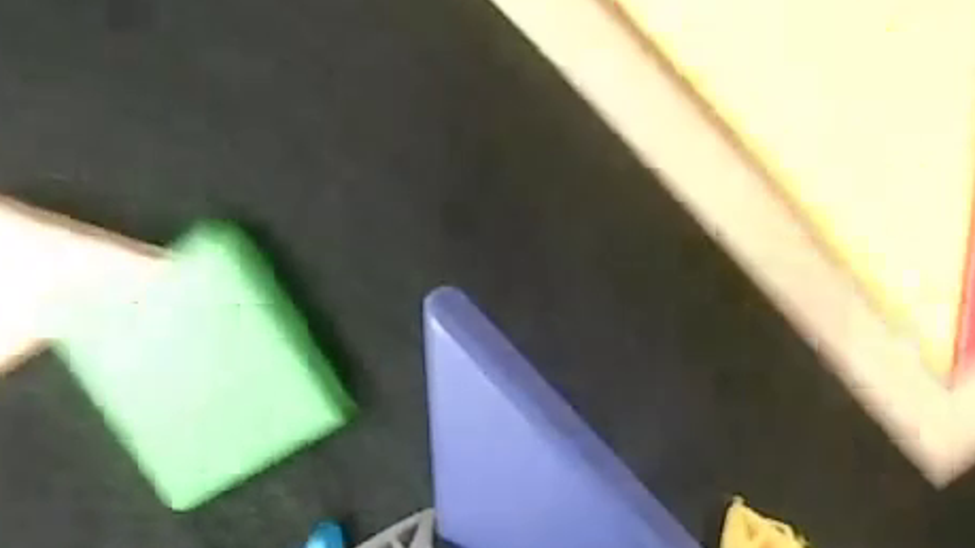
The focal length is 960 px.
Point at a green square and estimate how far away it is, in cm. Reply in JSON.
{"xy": [202, 372], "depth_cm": 15.8}
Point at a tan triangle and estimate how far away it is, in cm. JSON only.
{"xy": [15, 258], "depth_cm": 16.0}
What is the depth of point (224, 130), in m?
0.152
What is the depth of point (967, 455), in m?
0.152
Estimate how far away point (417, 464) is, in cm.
16.5
